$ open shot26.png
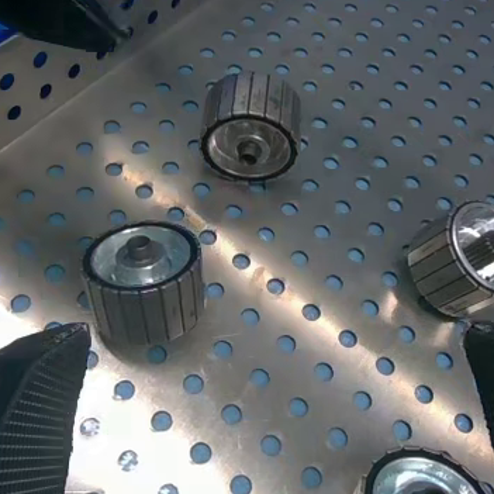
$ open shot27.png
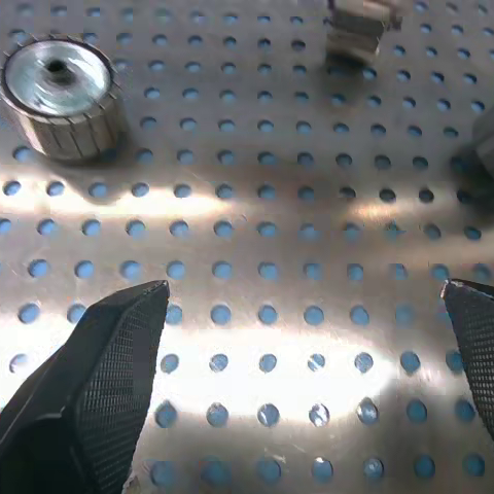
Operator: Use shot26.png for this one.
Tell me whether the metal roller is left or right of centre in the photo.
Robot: left
